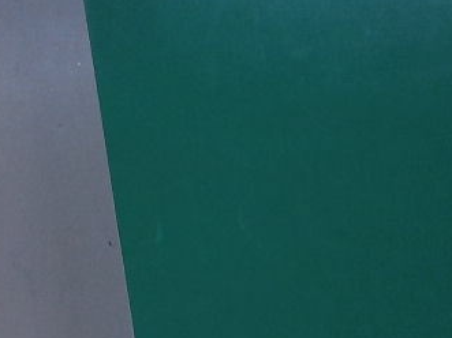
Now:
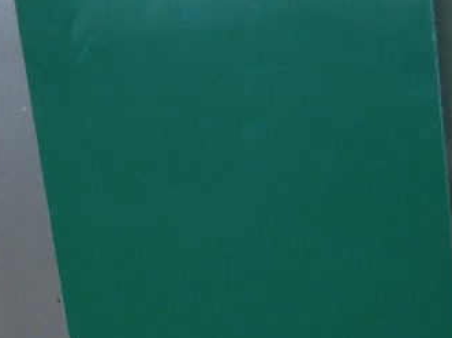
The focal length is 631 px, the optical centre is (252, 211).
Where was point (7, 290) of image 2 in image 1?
[62, 233]
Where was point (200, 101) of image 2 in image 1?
[245, 53]
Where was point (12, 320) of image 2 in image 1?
[67, 261]
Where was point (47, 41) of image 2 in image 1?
out of view
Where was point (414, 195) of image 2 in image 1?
[443, 142]
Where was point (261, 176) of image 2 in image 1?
[300, 123]
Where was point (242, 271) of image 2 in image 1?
[281, 211]
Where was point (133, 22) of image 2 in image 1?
out of view
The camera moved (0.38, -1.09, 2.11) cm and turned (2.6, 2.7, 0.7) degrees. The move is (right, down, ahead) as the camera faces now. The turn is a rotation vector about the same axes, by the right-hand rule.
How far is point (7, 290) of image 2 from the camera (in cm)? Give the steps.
In image 1: (62, 233)
Lens distortion: small
Corrected for the turn = (62, 233) rotated by (-2.6, -2.7, -0.7) degrees = (29, 265)
Parallax in y = 265 - 290 = -25 px
Pixels from centre = 265 - 211 = 54 px
Depth = (focal length * move down - pixels from centre * move ahead) / parallax = (631 * (-1.09) - 54 * 2.11) / (-25) = (-687.79 - 113.94) / (-25) = -801.73 / (-25) = 32.1 cm
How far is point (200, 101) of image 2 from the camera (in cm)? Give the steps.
In image 1: (245, 53)
Lens distortion: small
Corrected for the turn = (245, 53) rotated by (-2.6, -2.7, -0.7) degrees = (214, 83)
Parallax in y = 83 - 101 = -18 px
Pixels from centre = 83 - 211 = -128 px
Depth = (focal length * move down - pixels from centre * move ahead) / parallax = (631 * (-1.09) - (-128) * 2.11) / (-18) = (-687.79 - (-270.08)) / (-18) = -417.71 / (-18) = 23.2 cm
